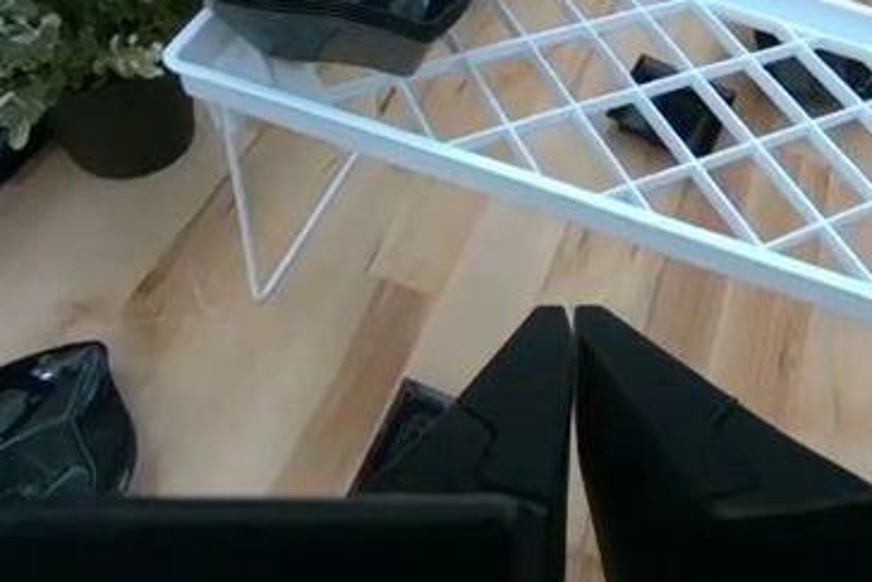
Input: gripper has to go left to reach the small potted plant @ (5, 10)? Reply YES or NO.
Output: YES
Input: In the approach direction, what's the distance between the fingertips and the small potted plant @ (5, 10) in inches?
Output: Approx. 6.5 in.
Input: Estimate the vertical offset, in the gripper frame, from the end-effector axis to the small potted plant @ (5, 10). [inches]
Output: Moving 1.2 in up aligns it.
